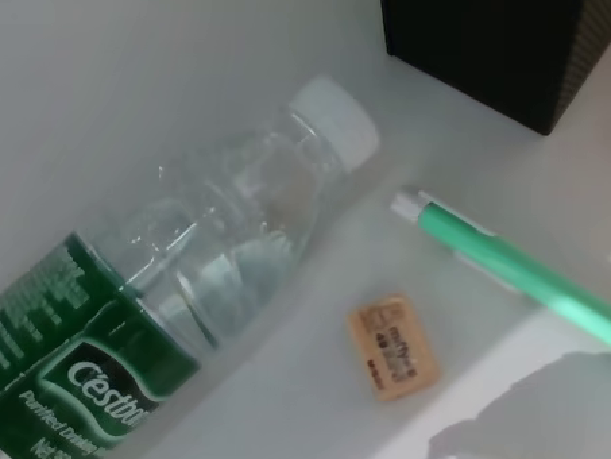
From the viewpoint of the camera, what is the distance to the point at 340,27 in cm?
33.6

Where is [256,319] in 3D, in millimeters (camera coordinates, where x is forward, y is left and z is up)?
(297, 18, -33)

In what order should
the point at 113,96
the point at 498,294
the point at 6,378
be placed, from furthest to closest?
the point at 113,96, the point at 498,294, the point at 6,378

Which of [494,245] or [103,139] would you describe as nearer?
[494,245]

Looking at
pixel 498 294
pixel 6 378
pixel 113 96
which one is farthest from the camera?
pixel 113 96

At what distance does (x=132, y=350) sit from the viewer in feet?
0.815

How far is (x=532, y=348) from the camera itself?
0.279 metres

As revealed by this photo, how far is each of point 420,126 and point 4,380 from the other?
0.172m

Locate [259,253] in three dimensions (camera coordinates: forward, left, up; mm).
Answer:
(271, 15, -8)

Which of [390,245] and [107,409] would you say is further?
[390,245]

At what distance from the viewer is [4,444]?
244 millimetres

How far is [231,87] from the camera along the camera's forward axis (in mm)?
334

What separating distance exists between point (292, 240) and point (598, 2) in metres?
0.123

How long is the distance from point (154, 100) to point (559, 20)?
0.543 feet

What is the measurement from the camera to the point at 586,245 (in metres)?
0.289

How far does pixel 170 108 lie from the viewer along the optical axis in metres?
0.334

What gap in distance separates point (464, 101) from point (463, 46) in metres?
0.033

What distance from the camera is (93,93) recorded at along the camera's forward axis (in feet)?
1.124

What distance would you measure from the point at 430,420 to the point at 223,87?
0.511 feet

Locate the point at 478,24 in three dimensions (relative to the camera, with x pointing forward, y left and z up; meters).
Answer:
(0.271, -0.057, 0.068)

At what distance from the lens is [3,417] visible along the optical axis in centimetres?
24.3
